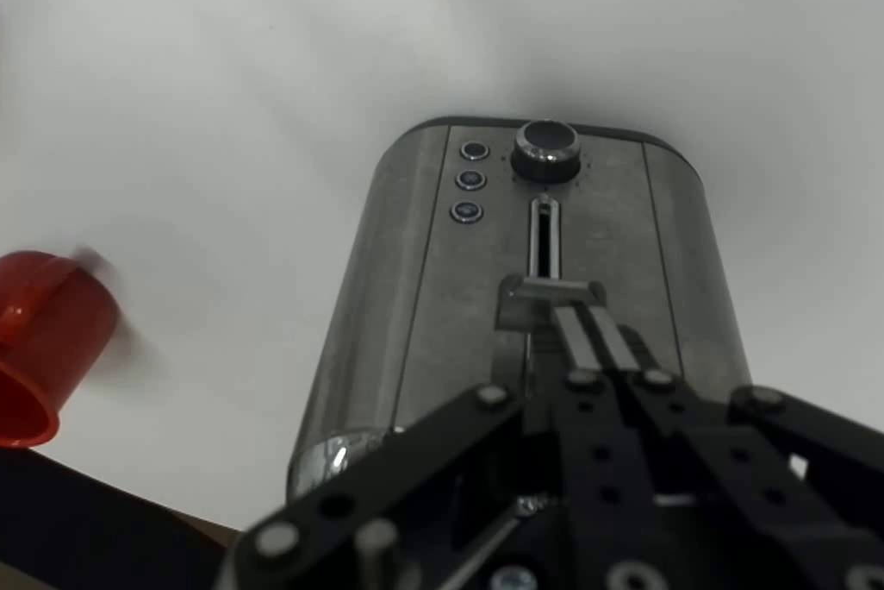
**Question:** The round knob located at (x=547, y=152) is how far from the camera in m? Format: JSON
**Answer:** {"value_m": 0.234}

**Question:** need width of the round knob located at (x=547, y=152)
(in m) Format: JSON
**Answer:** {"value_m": 0.025}

